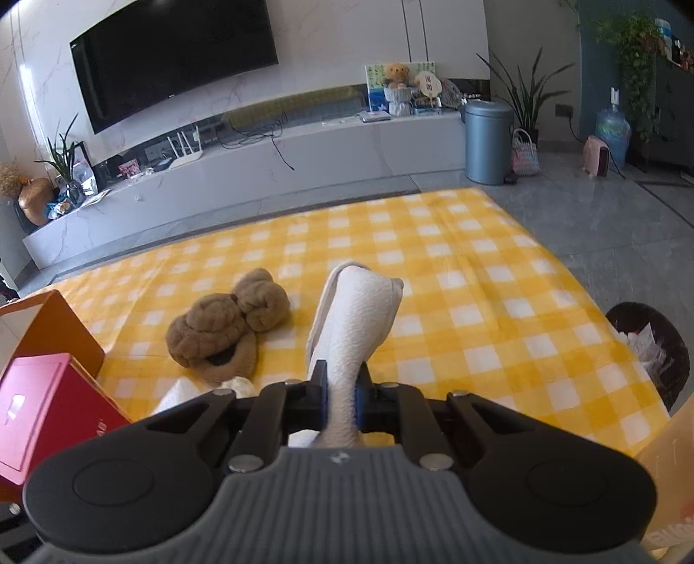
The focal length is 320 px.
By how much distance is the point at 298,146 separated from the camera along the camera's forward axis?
1.475 metres

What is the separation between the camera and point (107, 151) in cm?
152.8

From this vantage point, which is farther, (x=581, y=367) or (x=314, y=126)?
(x=314, y=126)

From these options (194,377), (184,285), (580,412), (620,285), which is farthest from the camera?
(620,285)

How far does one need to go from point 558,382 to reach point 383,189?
1395 millimetres

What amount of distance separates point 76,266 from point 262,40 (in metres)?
1.717

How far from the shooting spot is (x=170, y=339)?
28.4cm

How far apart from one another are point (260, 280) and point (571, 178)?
6.132ft

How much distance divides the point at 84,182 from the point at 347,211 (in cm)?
210.6

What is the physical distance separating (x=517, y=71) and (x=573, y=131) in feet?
2.083

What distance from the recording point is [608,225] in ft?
3.523

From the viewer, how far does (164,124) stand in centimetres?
150.5

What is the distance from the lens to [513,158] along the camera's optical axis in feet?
4.582

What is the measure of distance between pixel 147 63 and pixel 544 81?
220.4cm

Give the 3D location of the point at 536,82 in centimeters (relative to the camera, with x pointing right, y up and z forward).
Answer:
(114.7, 124.2, 137.2)

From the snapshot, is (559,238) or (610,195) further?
(610,195)

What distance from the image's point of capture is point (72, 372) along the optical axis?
178 millimetres

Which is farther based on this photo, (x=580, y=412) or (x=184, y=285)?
(x=184, y=285)

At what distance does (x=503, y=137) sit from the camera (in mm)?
1264

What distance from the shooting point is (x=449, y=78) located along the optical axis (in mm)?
1464

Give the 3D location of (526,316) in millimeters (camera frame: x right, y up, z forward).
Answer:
(185, -24, 290)

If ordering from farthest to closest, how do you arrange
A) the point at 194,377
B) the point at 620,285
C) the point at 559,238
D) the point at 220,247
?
the point at 559,238 > the point at 620,285 > the point at 220,247 > the point at 194,377

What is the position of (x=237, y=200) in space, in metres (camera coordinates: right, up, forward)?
(-0.565, 0.487, 1.622)
